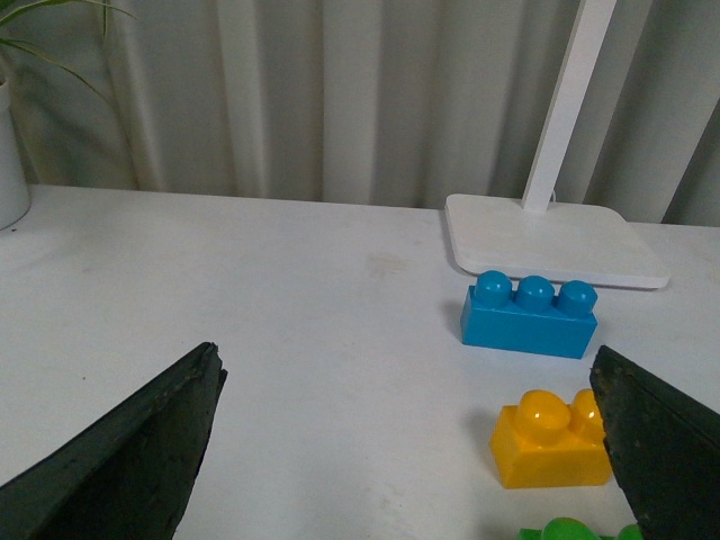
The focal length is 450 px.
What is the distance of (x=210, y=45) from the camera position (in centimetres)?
55.5

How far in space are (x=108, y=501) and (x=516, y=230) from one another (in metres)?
0.492

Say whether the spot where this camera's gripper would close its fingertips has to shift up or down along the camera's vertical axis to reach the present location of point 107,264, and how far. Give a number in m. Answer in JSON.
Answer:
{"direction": "up", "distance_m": 0.030}

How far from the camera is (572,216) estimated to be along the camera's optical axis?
54.0 cm

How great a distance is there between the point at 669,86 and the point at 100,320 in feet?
2.190

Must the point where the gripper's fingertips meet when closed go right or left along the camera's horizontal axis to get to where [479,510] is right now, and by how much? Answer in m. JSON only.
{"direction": "right", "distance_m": 0.057}

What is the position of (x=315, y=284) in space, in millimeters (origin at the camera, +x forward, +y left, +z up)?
(427, 42, -7)

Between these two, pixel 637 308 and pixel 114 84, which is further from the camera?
pixel 114 84

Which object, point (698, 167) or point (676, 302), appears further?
point (698, 167)

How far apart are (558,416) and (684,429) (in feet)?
0.590

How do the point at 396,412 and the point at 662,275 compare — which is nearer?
the point at 396,412

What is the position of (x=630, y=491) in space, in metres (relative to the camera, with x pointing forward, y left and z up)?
(0.087, -0.053, -0.042)

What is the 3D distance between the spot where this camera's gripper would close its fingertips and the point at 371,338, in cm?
26.7

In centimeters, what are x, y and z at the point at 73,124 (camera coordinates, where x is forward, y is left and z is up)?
(60.8, 39.1, 20.8)

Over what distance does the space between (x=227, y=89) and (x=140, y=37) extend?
0.111 m

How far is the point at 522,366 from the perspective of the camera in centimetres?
34.8

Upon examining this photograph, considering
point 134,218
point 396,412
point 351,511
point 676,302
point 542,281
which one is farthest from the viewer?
point 134,218

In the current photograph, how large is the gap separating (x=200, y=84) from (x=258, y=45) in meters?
0.111

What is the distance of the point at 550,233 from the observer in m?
0.500

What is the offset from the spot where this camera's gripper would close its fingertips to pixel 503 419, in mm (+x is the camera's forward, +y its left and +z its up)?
(162, -74, -65)

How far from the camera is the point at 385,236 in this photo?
0.512 m

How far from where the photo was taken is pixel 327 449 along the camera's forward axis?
278 millimetres

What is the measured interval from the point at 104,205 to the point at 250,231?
0.188 meters

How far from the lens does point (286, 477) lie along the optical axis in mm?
261

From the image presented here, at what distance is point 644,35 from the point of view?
0.519m

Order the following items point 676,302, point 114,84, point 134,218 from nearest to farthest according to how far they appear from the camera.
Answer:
1. point 676,302
2. point 134,218
3. point 114,84

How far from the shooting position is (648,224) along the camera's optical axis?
0.585 meters
